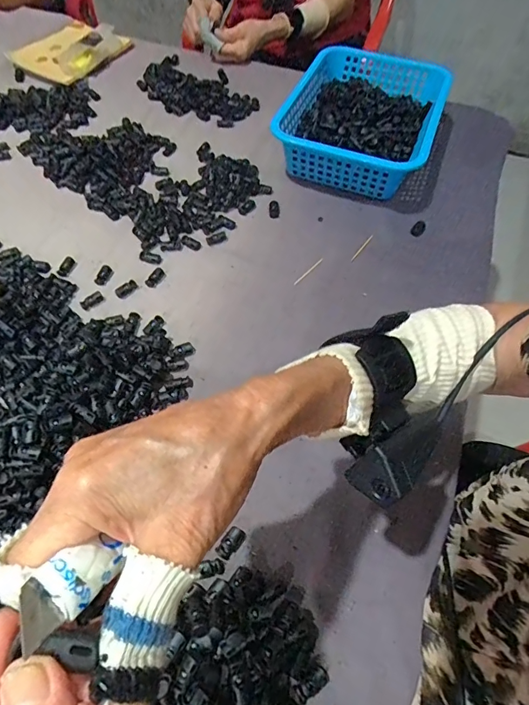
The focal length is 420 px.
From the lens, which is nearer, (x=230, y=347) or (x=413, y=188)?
(x=230, y=347)

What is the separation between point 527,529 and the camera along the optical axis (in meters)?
0.28

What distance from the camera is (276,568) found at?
36.8 centimetres

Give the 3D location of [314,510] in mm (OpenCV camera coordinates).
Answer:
(47, 148, 392)

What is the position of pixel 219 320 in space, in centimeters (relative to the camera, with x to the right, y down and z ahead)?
(-5.4, -3.8, 50.4)

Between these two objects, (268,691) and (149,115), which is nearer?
(268,691)

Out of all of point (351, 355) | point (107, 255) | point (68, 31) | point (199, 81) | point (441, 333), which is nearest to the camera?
point (351, 355)

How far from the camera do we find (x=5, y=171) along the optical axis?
2.128 feet

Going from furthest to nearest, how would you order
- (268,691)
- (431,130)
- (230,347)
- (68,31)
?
(68,31) → (431,130) → (230,347) → (268,691)

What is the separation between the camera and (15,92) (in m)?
0.75

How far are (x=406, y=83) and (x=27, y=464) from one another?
2.522ft

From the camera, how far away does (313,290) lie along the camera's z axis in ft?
1.75

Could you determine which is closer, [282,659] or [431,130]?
[282,659]

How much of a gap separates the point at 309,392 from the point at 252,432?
38mm

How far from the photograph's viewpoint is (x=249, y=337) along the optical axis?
0.49 m

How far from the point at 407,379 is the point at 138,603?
0.581ft

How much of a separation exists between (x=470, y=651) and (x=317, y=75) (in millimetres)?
782

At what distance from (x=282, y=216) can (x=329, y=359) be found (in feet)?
1.39

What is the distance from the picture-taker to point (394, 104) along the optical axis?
0.69 meters

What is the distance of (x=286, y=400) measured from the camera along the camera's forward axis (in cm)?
19.1

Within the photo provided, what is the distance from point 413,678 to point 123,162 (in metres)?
0.71

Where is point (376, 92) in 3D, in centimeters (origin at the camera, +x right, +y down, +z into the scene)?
(18.8, -43.6, 70.4)

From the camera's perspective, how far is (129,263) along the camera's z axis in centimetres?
54.9
